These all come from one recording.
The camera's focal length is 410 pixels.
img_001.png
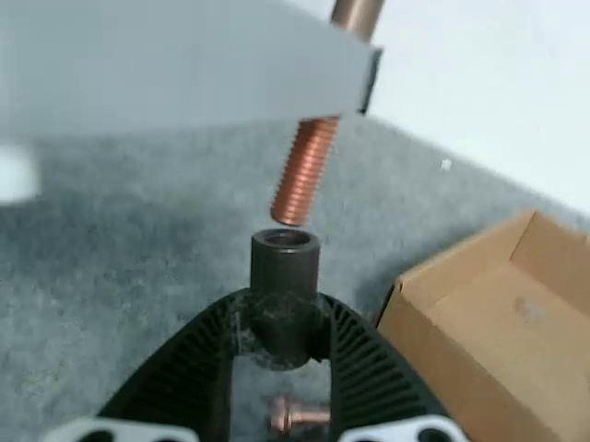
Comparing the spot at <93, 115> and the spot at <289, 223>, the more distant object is the spot at <289, 223>.
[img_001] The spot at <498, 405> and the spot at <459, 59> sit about 34.8 cm from each other.
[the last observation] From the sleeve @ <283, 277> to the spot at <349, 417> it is 3.5 cm.
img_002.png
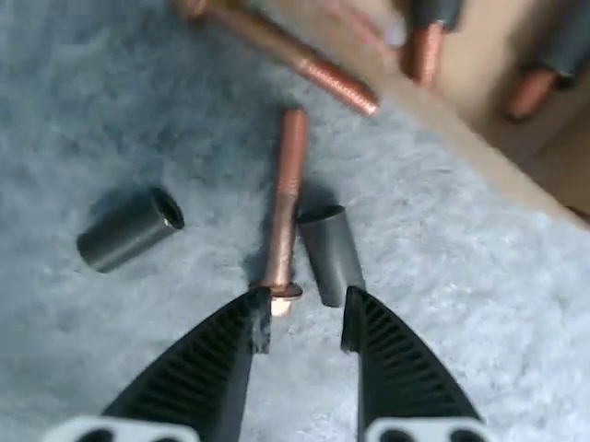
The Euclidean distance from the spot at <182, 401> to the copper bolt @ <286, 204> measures 8.3 cm.
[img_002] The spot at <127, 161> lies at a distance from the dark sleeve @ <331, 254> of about 8.2 cm.
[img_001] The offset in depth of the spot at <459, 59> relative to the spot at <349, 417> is 34.3 cm.
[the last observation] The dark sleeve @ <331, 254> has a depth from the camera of 15.1 cm.
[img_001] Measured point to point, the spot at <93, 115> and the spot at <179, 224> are 27.4 cm apart.
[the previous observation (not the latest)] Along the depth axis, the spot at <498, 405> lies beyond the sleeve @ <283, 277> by 8.9 cm.
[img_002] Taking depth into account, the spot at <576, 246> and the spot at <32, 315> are 21.6 cm apart.
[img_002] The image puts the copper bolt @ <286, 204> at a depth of 15.1 cm.
